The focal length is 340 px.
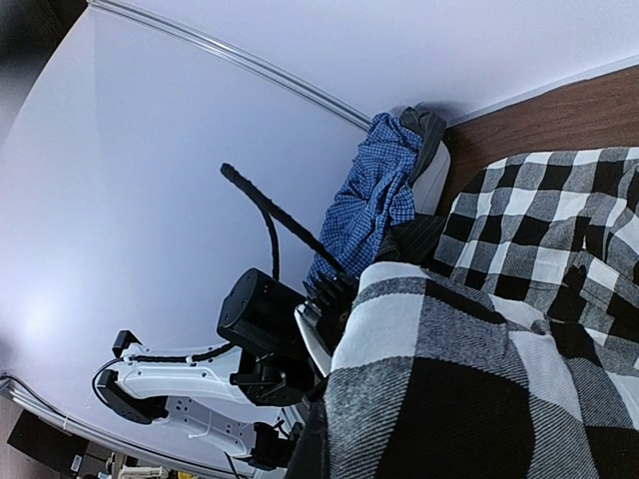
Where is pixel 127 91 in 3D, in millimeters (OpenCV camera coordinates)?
(-468, -346, 658)

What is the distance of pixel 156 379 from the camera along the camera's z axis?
33.6 centimetres

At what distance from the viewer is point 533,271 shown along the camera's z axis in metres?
0.33

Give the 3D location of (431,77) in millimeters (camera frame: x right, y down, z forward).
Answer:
(204, -304, 574)

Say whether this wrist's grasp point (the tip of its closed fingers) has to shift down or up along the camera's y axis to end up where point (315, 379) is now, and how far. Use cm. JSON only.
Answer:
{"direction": "down", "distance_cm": 8.0}

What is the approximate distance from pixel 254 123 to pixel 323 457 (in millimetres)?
792

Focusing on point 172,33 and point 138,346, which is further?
point 172,33

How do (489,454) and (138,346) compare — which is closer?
(489,454)

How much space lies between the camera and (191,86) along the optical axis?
71.2cm

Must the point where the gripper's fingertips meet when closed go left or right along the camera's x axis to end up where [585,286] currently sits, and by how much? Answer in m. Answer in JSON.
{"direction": "right", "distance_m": 0.260}

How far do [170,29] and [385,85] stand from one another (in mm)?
550

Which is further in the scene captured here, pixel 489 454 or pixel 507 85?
pixel 507 85

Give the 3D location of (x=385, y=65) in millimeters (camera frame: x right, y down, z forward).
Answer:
(120, -338, 600)

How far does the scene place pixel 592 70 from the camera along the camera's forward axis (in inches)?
13.17

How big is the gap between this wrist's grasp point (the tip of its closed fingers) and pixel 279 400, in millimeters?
254

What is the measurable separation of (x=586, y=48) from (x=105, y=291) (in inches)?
39.48

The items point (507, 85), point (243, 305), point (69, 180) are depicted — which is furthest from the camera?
point (69, 180)

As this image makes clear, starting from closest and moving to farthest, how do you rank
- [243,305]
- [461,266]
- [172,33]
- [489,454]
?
1. [489,454]
2. [243,305]
3. [461,266]
4. [172,33]

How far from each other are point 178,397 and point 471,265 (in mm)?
467

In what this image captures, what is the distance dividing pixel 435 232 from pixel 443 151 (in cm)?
16.8

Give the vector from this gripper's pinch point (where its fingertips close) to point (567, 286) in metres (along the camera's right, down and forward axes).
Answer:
(0.255, -0.002, 0.200)

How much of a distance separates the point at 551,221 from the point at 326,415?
37.1 centimetres

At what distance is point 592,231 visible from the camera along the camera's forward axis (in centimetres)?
26.6

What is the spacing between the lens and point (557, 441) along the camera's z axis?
6.8 cm

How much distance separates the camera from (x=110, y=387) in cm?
32.9

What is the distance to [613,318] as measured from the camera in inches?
8.98

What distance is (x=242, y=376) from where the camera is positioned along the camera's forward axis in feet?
1.02
